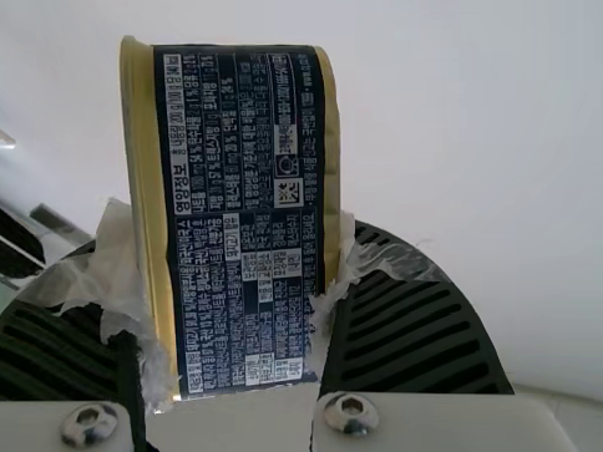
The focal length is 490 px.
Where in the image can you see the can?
(244, 216)

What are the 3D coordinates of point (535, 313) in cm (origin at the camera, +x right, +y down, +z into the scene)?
(50.9, 18.9, 109.2)

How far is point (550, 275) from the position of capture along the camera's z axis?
0.961m

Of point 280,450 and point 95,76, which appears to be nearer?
point 95,76

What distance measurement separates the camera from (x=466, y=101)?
699 mm

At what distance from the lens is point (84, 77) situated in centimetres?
109.0

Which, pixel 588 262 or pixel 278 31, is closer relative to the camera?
pixel 278 31

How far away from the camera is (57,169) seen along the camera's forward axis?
5.328ft

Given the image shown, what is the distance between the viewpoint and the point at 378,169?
2.979ft

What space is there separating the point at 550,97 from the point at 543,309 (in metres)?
0.582

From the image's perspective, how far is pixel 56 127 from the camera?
136.3cm

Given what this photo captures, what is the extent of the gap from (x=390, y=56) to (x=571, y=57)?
225mm

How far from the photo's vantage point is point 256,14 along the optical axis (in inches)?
28.43

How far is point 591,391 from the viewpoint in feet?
4.192

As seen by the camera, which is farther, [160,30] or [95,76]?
[95,76]

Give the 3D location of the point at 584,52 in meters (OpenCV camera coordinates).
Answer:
(0.331, -0.203, 0.573)

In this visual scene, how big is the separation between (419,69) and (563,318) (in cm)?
68.0

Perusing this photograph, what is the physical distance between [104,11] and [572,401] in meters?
1.423
